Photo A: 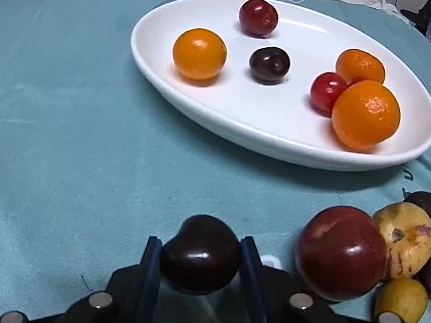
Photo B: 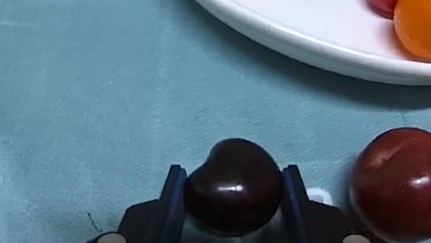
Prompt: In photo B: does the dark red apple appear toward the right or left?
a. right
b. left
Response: a

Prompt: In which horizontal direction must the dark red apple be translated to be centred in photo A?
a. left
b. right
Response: a

